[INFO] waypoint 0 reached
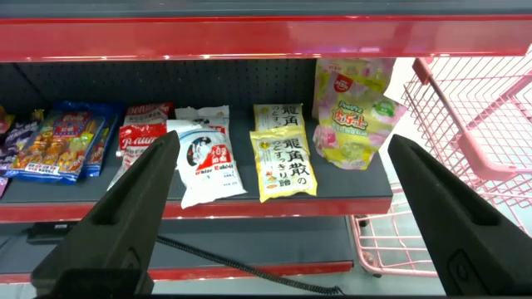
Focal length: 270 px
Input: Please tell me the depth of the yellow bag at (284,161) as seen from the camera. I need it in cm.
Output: approx. 61.8cm
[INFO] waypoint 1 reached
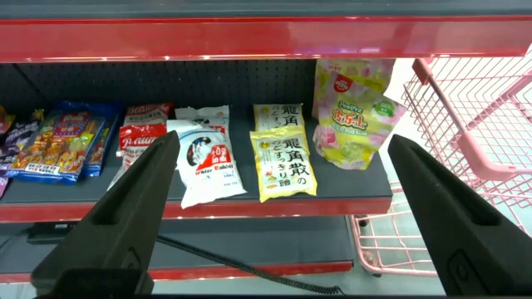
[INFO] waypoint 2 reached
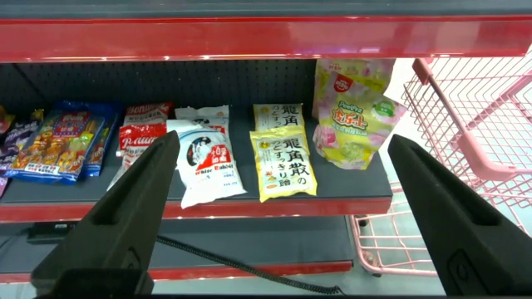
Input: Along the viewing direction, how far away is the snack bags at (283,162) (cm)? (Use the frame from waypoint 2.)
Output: approx. 61.7cm
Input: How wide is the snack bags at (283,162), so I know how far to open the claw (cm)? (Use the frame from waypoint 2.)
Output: approx. 12.1cm
